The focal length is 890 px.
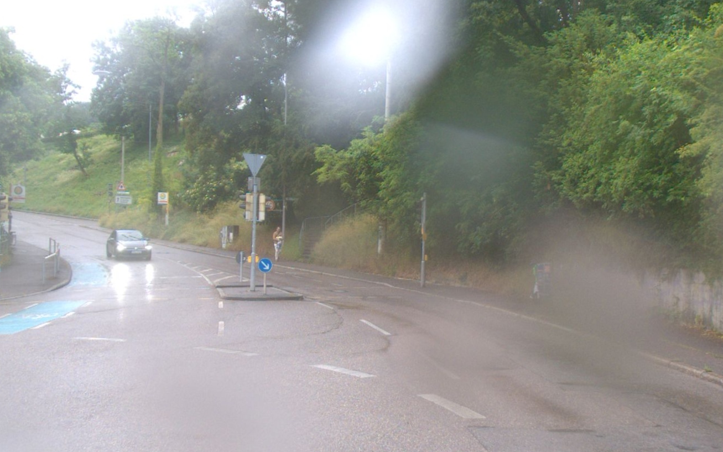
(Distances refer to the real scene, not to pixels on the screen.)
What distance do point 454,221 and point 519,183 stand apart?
30.3 feet

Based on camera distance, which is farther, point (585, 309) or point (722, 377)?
point (585, 309)

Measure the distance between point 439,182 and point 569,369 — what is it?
67.8 ft

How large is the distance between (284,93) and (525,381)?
42097 mm

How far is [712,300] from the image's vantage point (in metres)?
17.6

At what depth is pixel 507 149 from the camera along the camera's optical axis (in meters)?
24.2

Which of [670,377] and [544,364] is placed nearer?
[670,377]

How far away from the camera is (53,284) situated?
3139 centimetres

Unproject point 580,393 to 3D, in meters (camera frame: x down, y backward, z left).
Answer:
(1.89, -10.41, -2.59)

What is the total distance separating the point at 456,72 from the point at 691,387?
837 inches

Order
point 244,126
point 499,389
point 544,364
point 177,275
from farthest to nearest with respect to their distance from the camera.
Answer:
1. point 244,126
2. point 177,275
3. point 544,364
4. point 499,389

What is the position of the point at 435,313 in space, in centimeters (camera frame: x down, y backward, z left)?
(210, -2228, -185)

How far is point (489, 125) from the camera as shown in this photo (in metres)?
24.7

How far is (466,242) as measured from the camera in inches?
1286

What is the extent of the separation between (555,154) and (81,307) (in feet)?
43.6

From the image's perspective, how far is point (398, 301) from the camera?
26918mm

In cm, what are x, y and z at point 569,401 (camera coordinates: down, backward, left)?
(191, -1008, -238)

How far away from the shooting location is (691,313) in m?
18.5

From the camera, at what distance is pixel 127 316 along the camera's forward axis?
21669 mm

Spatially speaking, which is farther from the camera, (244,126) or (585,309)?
(244,126)

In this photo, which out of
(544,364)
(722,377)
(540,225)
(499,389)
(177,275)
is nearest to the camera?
(499,389)

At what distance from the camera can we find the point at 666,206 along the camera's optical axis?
18.9 m

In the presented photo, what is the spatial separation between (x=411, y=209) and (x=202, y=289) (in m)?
10.9
